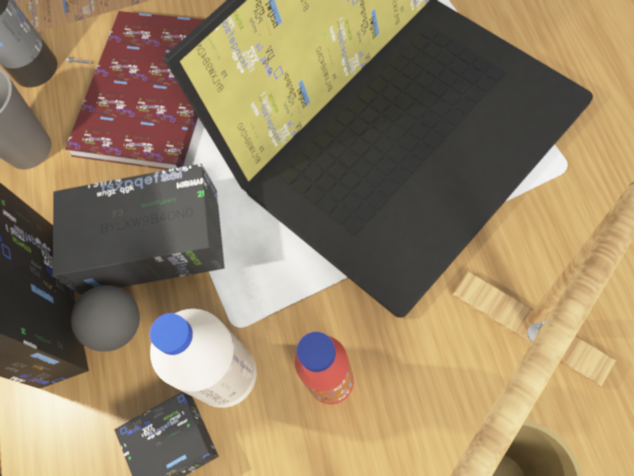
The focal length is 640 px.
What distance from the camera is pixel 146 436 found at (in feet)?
1.962

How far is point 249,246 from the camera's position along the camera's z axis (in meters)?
0.696

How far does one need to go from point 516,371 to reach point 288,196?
417 millimetres

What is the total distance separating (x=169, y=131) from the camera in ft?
2.435

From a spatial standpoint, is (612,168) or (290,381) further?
(612,168)

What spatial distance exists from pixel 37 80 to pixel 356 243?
1.515ft

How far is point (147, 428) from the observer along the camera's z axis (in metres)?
0.601

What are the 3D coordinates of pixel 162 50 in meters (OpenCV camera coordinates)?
(-0.190, -0.231, 0.788)

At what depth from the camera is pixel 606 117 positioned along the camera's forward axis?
712mm

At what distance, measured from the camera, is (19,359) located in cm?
57.4

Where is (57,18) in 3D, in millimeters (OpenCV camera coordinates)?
(-762, -644, 1875)

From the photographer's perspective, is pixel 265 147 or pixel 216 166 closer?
pixel 265 147

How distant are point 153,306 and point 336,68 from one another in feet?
1.075

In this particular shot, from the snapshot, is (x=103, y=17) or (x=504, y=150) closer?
(x=504, y=150)

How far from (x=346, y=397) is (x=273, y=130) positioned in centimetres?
28.8

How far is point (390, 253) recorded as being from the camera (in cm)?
66.3

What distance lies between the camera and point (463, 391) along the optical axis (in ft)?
2.026
